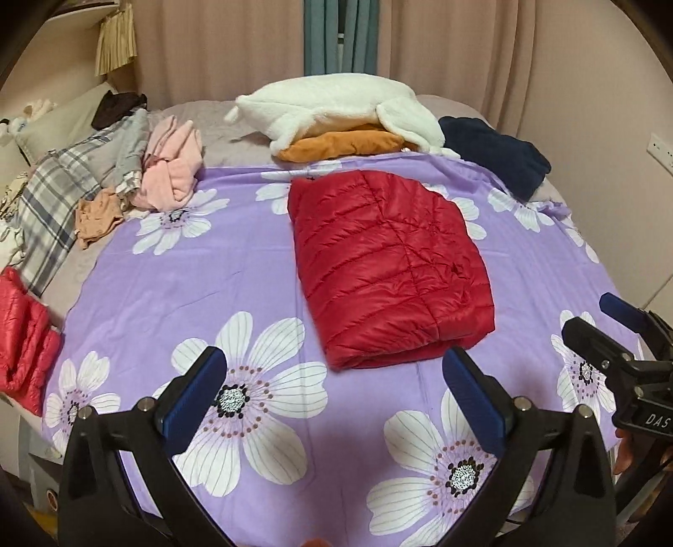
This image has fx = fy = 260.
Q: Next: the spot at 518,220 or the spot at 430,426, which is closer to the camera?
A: the spot at 430,426
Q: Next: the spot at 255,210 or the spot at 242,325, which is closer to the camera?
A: the spot at 242,325
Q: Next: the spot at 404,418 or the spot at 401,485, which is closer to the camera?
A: the spot at 401,485
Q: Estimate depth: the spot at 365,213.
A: around 32.4 cm
